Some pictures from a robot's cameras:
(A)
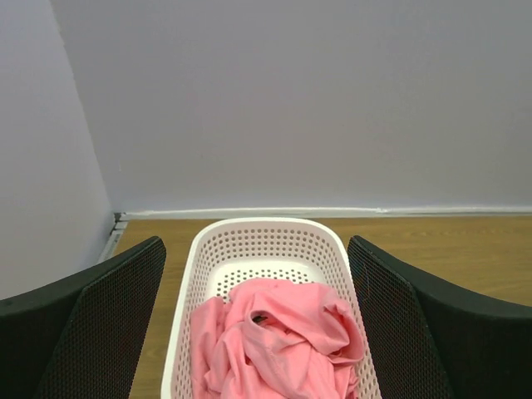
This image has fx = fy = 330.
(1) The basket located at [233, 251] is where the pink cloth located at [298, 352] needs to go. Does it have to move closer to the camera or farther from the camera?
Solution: farther
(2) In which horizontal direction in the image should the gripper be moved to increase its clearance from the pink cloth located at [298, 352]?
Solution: left
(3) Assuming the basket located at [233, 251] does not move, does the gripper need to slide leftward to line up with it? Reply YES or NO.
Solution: YES
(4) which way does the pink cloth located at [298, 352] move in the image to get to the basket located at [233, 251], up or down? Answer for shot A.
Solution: up
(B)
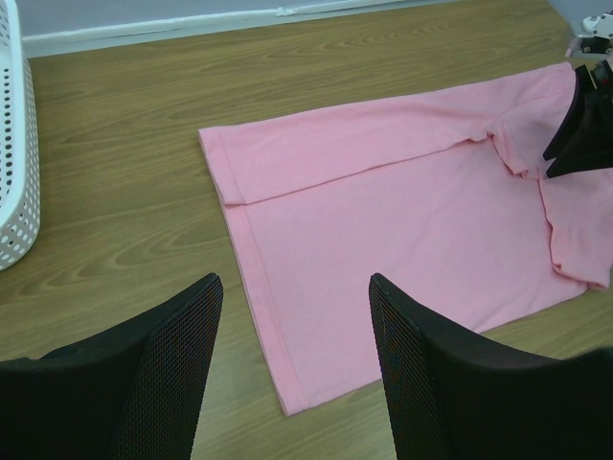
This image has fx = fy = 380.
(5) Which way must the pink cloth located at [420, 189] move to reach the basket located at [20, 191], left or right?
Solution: left
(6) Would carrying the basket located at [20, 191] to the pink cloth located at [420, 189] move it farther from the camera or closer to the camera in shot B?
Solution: farther
